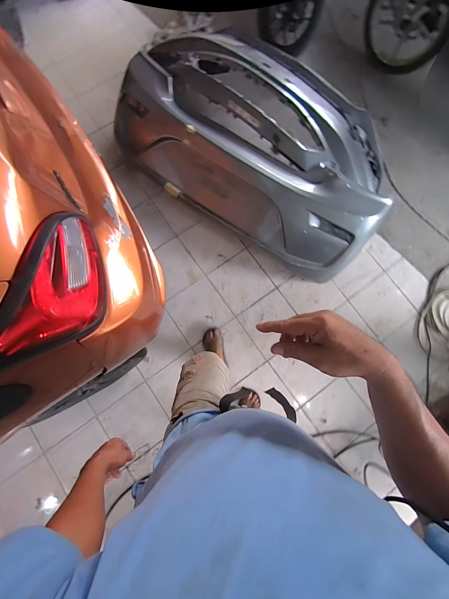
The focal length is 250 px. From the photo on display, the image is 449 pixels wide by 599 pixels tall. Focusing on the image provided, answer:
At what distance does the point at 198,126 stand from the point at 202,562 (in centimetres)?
137.7

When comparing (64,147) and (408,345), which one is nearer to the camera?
(64,147)

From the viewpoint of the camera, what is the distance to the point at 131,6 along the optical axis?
1.824 metres

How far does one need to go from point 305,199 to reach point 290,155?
236 mm

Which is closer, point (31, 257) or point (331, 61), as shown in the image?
point (31, 257)

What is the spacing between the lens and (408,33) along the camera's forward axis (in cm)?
153.7

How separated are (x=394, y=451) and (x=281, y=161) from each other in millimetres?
1203

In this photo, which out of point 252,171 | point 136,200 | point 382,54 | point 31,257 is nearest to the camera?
point 31,257

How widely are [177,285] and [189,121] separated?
0.782 m

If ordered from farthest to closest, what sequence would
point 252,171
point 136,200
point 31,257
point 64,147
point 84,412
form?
point 136,200, point 84,412, point 252,171, point 64,147, point 31,257

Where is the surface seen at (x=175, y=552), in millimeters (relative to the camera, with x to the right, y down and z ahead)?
(-35, 180, 181)

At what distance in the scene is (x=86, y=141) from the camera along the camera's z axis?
0.901m

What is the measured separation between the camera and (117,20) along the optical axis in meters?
1.806

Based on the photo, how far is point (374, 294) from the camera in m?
1.435

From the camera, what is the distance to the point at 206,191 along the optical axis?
1.275 m

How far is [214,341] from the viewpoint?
4.295 ft

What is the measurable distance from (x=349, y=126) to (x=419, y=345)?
119.5 cm

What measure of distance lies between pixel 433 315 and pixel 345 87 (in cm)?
167.6

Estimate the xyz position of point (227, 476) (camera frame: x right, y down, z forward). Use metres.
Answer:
(0.003, 0.181, 0.259)

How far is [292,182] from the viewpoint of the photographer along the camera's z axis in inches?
44.07

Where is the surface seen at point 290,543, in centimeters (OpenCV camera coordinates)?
(4.9, 18.2, 19.0)

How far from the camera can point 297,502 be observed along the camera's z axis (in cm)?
23.1
